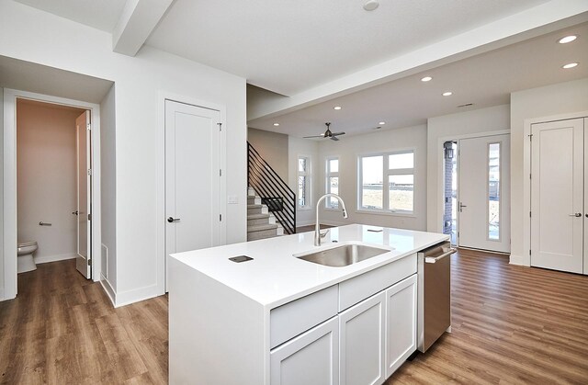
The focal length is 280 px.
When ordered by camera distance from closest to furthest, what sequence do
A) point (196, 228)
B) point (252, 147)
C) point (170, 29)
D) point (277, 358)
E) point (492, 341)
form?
point (277, 358), point (492, 341), point (170, 29), point (196, 228), point (252, 147)

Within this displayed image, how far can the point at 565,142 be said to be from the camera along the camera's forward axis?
4184 millimetres

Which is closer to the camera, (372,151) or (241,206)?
(241,206)

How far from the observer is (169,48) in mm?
3252

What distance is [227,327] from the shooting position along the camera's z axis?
1.24 metres

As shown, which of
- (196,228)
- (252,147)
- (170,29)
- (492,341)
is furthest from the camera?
(252,147)

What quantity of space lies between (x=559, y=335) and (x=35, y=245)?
6.53 metres

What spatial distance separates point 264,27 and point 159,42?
4.06 ft

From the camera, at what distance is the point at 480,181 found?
218 inches

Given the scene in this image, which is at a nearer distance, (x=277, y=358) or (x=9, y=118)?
(x=277, y=358)

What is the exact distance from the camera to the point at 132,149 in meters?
3.12

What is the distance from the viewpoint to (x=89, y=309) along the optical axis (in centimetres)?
294

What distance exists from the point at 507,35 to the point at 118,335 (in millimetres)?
4503

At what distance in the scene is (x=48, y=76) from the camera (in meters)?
2.88

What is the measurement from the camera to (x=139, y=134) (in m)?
3.16

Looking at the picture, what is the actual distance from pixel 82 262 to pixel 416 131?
7.40 m

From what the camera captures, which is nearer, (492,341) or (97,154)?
(492,341)

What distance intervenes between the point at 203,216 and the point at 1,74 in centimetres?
248

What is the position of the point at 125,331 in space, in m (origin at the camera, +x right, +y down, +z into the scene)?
(-1.51, 1.24, 2.50)

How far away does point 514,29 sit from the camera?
2623 mm

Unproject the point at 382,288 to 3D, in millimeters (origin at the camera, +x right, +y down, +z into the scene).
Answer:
(546, 588, 1717)

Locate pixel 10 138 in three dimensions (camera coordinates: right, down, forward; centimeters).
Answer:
(-324, -62, 318)

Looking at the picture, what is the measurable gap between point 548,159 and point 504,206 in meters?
1.23
